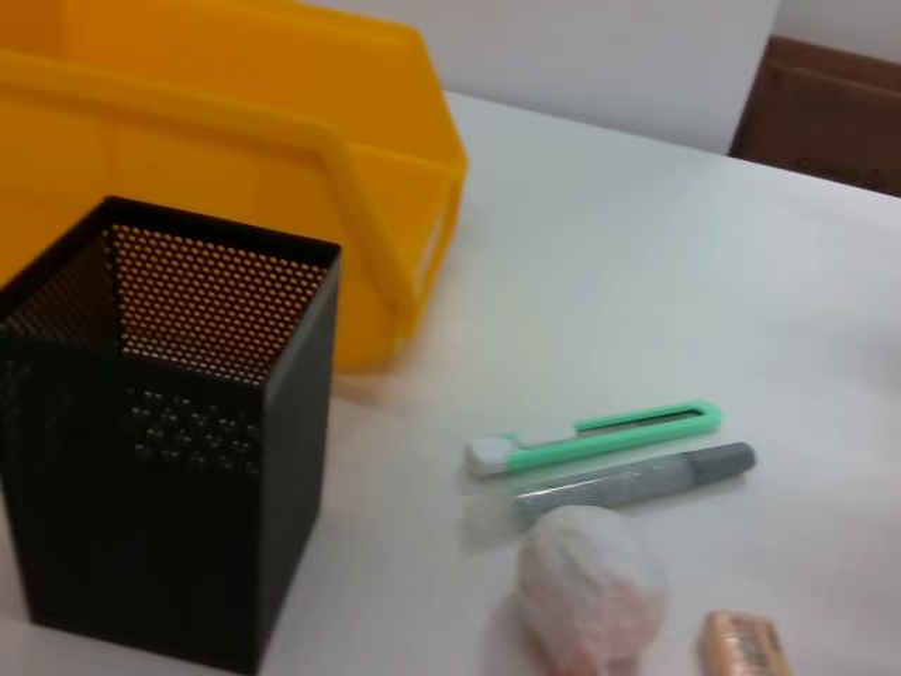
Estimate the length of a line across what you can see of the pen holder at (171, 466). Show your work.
True size: about 12.7 cm
Opposite edges: (137, 648), (177, 210)
Size in the image = sqrt((177 - 137)^2 + (648 - 210)^2) = 440 px
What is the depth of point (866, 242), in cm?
57.9
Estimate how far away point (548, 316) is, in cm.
44.3
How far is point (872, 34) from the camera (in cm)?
245.1
